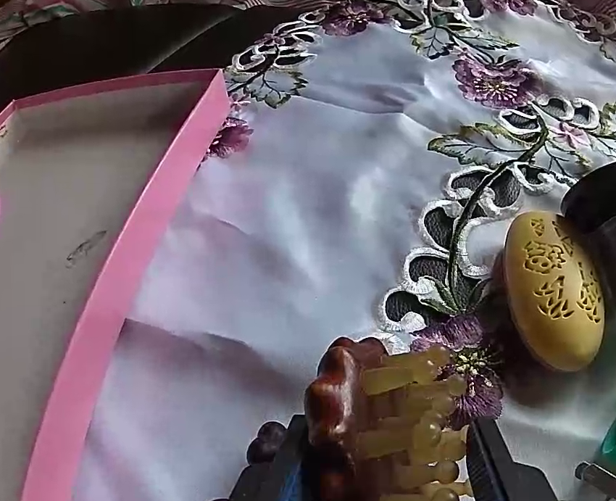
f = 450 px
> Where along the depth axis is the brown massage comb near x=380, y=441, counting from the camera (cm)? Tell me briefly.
The brown massage comb near x=380, y=441 sits 9.2 cm from the camera.
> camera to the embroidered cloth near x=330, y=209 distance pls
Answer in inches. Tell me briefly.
The camera sees the embroidered cloth near x=330, y=209 at a depth of 8.2 in.
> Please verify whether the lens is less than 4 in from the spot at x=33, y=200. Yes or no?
no
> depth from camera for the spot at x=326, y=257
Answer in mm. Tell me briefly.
The spot at x=326, y=257 lies at roughly 192 mm from the camera.
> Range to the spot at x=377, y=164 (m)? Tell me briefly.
The distance from the camera to the spot at x=377, y=164 is 0.227 m.
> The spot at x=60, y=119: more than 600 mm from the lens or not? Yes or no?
no
